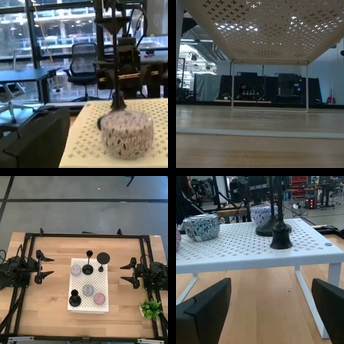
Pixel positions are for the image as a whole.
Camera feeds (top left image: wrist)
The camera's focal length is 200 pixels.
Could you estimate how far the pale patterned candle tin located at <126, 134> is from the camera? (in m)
0.21 m
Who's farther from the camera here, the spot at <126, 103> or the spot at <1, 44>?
The spot at <1, 44>
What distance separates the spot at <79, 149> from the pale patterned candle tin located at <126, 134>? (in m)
0.08 m
